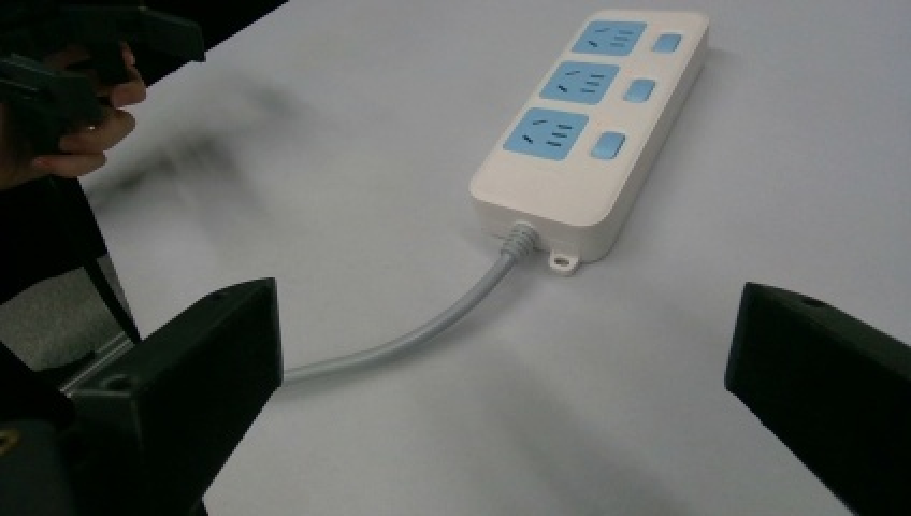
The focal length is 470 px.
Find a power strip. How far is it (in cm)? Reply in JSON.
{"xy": [557, 179], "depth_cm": 21.7}
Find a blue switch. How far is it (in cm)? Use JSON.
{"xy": [611, 140], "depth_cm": 22.2}
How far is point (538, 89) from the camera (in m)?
0.26
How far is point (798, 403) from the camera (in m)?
0.07
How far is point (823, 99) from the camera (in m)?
0.23
